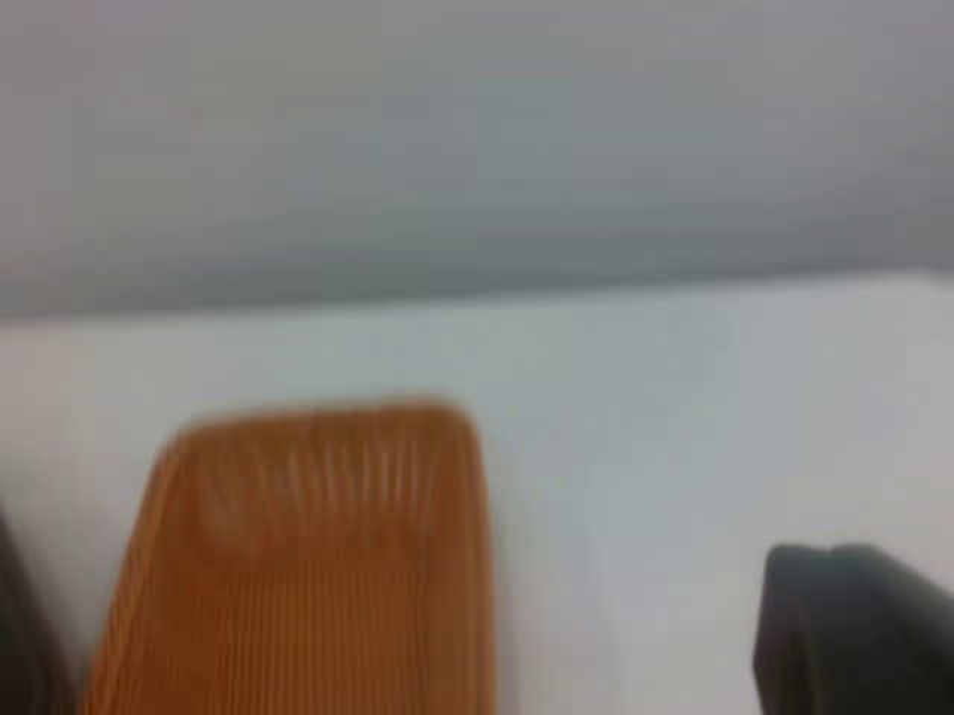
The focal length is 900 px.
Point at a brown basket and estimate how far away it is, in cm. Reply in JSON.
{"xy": [270, 536], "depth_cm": 58.0}
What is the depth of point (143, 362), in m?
0.756
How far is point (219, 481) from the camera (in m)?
0.565
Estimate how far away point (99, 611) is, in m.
0.584
